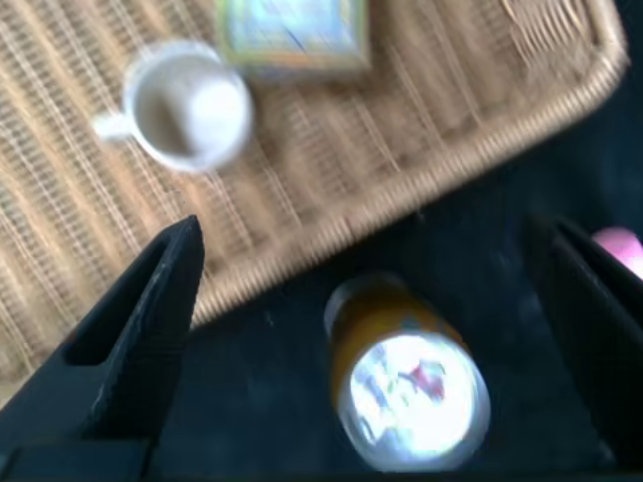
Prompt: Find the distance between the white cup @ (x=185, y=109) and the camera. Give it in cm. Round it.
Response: 21 cm

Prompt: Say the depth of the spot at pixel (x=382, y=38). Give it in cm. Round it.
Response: 23 cm

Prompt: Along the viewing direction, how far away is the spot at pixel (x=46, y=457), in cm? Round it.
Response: 6 cm

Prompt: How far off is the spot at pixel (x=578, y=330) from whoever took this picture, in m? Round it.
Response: 0.09 m

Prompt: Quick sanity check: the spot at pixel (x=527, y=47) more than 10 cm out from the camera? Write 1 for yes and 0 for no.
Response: 1

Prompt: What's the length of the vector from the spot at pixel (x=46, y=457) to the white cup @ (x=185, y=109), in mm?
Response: 185 mm

